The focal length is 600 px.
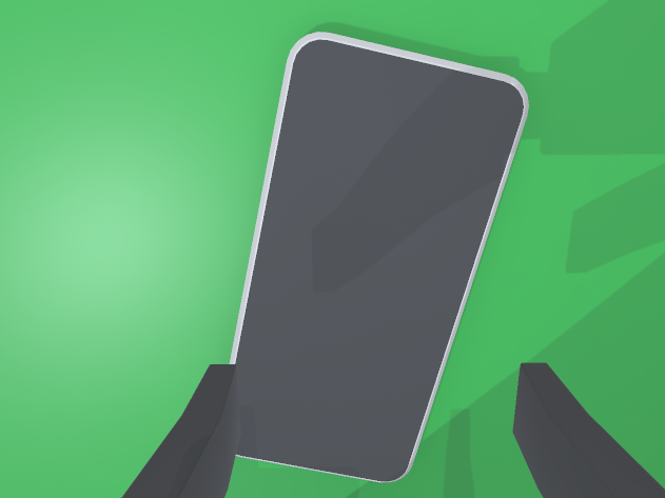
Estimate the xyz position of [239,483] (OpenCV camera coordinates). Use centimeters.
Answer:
(-3.5, 8.9, 23.0)

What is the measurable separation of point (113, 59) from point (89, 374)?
10.9 cm

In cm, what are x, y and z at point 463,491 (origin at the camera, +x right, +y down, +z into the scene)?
(5.0, 9.3, 23.1)

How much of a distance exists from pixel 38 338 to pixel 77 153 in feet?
0.23

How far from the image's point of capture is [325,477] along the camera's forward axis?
0.751 feet

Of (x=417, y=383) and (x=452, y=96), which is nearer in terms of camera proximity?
(x=452, y=96)

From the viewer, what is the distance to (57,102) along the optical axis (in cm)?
18.1

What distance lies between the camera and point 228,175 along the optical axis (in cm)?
18.9

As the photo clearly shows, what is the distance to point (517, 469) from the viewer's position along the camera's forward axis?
8.96 inches

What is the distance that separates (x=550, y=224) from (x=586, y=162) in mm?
22

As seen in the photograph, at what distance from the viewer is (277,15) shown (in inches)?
6.80

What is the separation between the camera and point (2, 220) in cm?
19.4

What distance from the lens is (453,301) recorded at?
0.20 metres

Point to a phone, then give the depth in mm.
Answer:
(366, 250), 189 mm

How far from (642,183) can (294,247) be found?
0.11 meters

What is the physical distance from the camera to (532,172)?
7.42 inches
